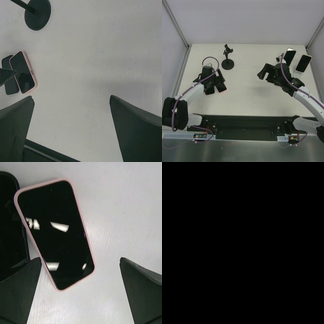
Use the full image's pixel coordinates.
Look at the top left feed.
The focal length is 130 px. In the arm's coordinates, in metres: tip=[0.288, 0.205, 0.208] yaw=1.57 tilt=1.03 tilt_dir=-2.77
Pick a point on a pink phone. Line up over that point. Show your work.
Pink phone: pixel (23, 72)
Spot straight below the gripper: (114, 92)
Offset right in the picture ≈ -0.314 m
Offset up in the picture ≈ 0.068 m
Picture right, in the arm's axes = (cos(yaw), sin(yaw)) = (cos(1.57), sin(1.57)) = (0.001, 1.000)
Picture up, in the arm's axes = (-sin(yaw), cos(yaw)) = (-1.000, 0.001)
Move = offset right × picture right + offset up × picture up = -0.314 × (0.001, 1.000) + 0.068 × (-1.000, 0.001) = (-0.068, -0.314) m
Target = tip + move = (0.288, 0.205) + (-0.068, -0.314) = (0.220, -0.109) m
Length of the move = √((-0.068)² + (-0.314)²) = 0.321 m
Lined up to begin with (within 0.02 m)? 0.321 ≥ 0.02, so no
